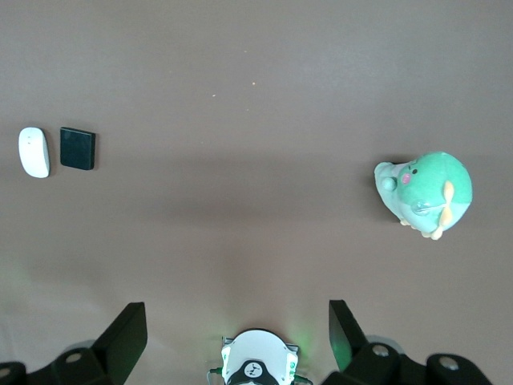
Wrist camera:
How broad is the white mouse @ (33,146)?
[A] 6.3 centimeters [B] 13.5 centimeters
[A]
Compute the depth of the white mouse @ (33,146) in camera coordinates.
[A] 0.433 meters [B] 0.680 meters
[B]
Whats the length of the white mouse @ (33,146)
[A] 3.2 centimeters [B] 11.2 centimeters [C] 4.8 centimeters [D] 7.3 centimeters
[B]
